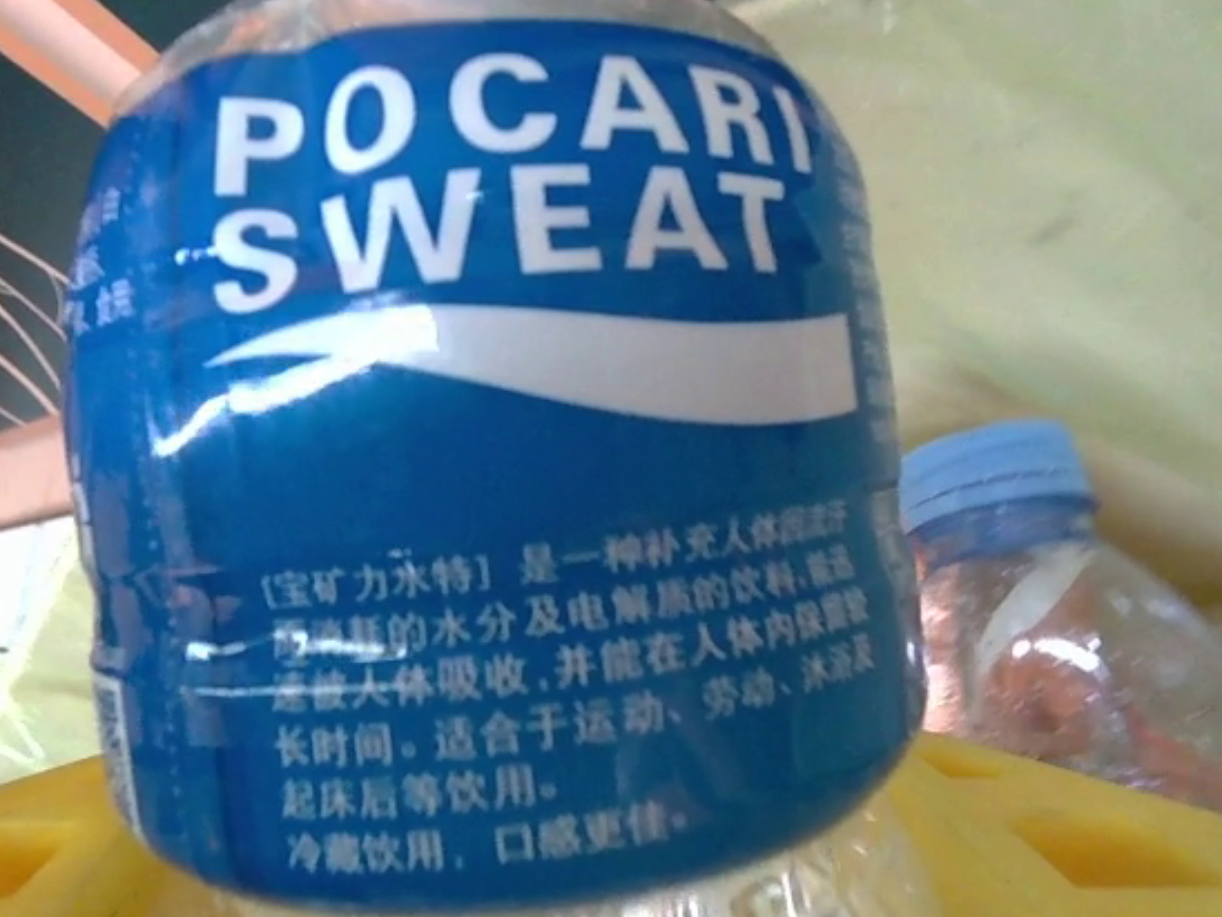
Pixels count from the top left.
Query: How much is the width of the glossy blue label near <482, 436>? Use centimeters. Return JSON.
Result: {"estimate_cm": 6.3}
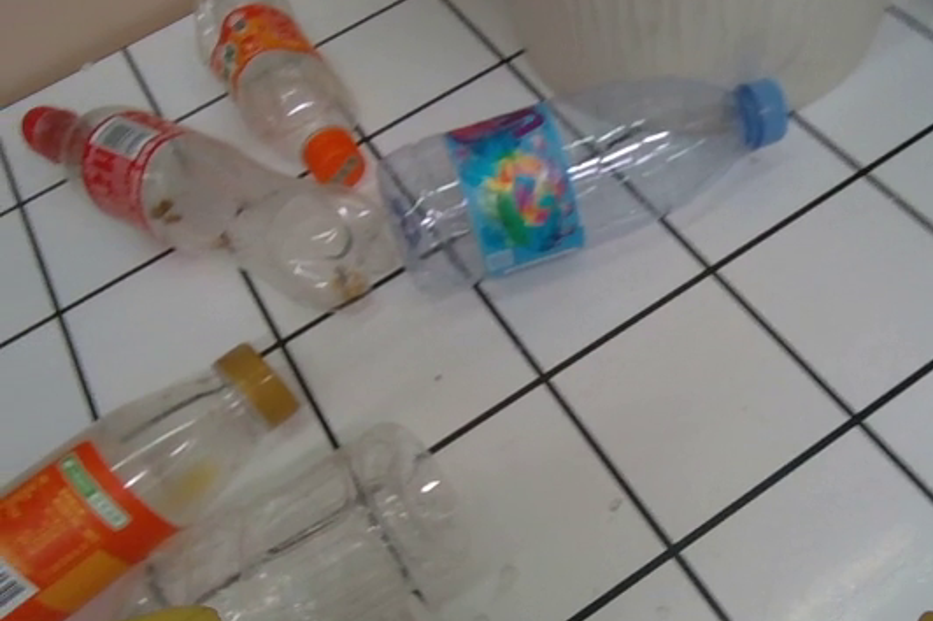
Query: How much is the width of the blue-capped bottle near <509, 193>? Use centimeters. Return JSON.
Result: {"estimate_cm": 6.8}
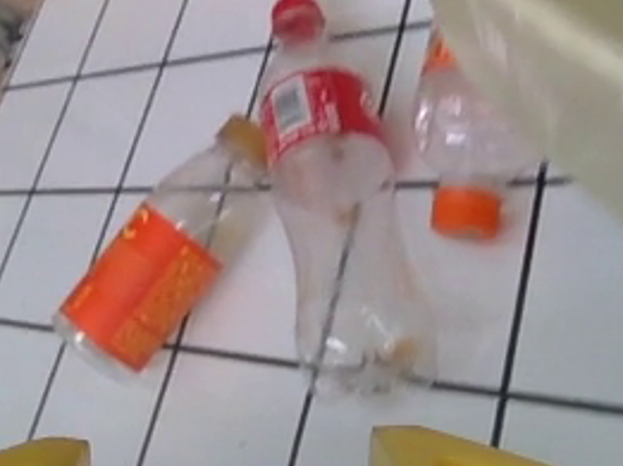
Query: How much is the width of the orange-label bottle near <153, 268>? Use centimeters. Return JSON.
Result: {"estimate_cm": 7.4}
